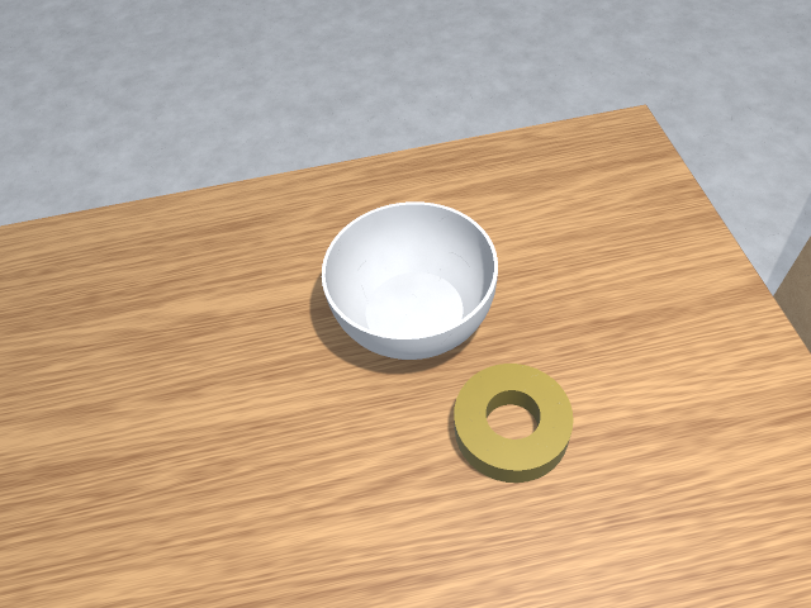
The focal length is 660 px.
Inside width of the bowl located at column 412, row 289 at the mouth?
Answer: 10.7 centimeters.
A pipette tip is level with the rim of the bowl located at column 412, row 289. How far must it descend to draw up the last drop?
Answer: 4.9 centimeters.
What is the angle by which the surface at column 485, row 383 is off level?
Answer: 0°.
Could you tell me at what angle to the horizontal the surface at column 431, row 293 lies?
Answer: 0°.
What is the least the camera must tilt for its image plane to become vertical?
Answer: 54°.
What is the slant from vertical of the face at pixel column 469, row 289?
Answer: 42°.
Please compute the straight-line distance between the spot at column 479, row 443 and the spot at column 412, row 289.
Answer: 13.3 centimeters.
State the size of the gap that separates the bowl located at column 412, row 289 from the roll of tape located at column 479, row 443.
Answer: 2.1 centimeters.
